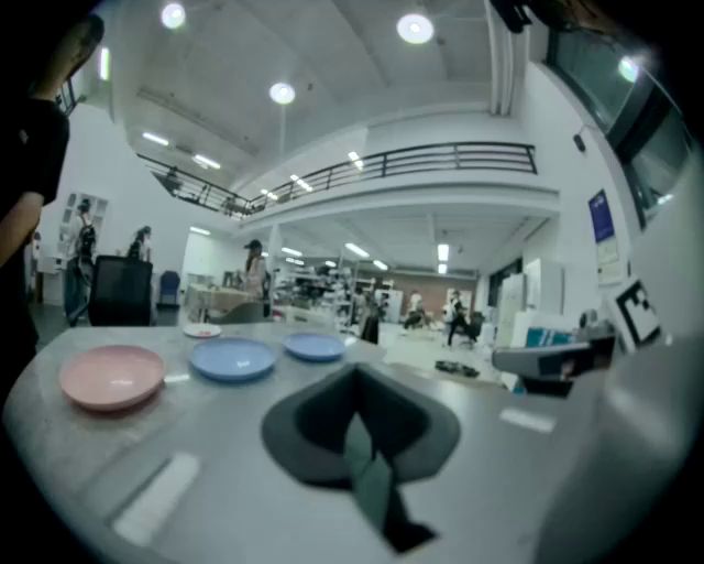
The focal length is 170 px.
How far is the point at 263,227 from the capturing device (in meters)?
4.164

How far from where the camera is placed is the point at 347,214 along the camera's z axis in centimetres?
285.3

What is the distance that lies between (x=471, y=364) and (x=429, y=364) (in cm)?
108.0

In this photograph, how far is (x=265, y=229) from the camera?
14.257 feet

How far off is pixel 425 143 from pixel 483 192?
5.334 feet

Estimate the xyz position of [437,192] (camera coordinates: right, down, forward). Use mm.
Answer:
(1177, -1292, 2022)

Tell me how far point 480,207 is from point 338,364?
8.354 feet

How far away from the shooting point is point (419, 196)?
2138mm

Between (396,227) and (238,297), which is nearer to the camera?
(238,297)

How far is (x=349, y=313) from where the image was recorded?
3248 millimetres

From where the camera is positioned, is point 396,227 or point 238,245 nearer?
point 396,227

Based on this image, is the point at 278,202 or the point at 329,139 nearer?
the point at 329,139

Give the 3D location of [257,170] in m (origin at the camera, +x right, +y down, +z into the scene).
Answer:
(-3.874, -4.592, 5.376)

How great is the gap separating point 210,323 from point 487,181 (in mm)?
3336

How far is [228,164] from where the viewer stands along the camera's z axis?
5459 millimetres

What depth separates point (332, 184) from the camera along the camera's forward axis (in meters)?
3.569

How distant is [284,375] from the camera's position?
40.1cm

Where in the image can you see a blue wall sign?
(596, 217)
